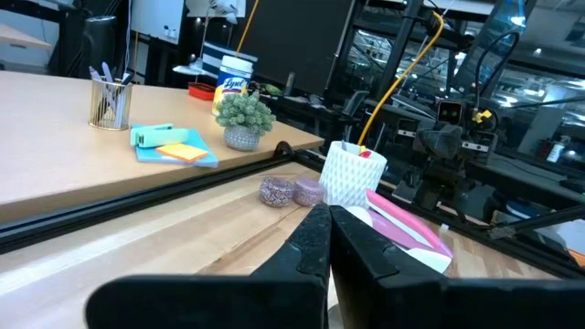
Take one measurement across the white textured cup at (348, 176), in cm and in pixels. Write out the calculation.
Physical size ≈ 11.4 cm
Opposite edges: (323, 168), (376, 186)
Apparent size = √((376 − 323)² + (186 − 168)²) = 56 px
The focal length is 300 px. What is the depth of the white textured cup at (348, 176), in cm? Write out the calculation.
Depth = focal length × physical size ÷ apparent size = 300 × 11.4 ÷ 56 = 61.1 cm
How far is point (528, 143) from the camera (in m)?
3.332
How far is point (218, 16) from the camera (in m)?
4.266
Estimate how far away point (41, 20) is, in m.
3.137
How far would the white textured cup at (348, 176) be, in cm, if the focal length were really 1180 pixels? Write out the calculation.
Depth = focal length × physical size ÷ apparent size = 1180 × 11.4 ÷ 56 = 240.2 cm
